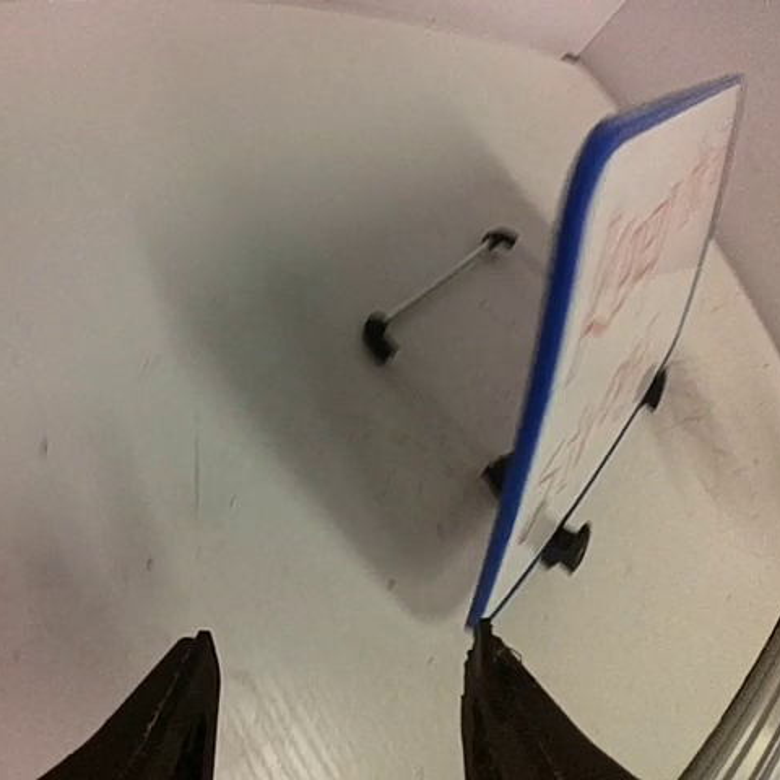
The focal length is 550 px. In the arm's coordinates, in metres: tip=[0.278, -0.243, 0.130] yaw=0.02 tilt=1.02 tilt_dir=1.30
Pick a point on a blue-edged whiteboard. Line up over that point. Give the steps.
Blue-edged whiteboard: pixel (654, 145)
Spot straight below the gripper: (207, 655)
Error right in the picture ≈ 0.064 m
Error up in the picture ≈ 0.116 m
Picture right, in the arm's axes = (cos(yaw), sin(yaw)) = (cos(0.02), sin(0.02)) = (1.000, 0.020)
Picture up, in the arm's axes = (-sin(yaw), cos(yaw)) = (-0.020, 1.000)
Move = error right * picture right + error up * picture up = 0.064 * (1.000, 0.020) + 0.116 * (-0.020, 1.000) = (0.062, 0.117) m
New position = tip + move = (0.278, -0.243) + (0.062, 0.117) = (0.340, -0.126) m
Length of the move = sqrt(0.062^2 + 0.117^2) = 0.132 m
Lined up before the move (within 0.02 m)? 0.132 >= 0.02, so no
